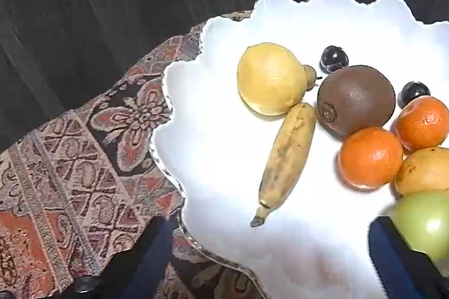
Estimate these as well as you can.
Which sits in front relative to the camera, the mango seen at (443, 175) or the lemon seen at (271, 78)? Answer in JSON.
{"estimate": "mango"}
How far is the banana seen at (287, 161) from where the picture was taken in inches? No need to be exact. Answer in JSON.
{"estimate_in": 8}
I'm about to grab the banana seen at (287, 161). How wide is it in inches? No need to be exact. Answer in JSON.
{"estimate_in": 1}
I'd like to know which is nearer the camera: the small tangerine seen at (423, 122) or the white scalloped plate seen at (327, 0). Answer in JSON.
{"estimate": "small tangerine"}
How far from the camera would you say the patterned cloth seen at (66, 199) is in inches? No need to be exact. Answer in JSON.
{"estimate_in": 9}
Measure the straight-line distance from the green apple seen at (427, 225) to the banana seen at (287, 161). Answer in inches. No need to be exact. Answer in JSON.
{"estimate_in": 4}
